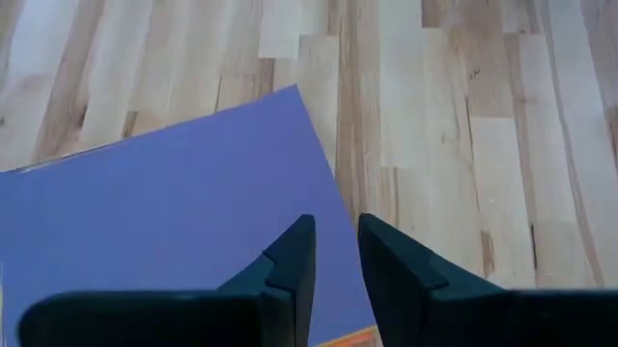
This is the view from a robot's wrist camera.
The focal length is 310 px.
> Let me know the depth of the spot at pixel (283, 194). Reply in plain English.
That's 11.8 inches.
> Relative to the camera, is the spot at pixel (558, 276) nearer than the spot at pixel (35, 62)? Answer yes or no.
Yes.
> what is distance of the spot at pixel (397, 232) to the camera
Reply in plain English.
I'd say 3.5 inches.
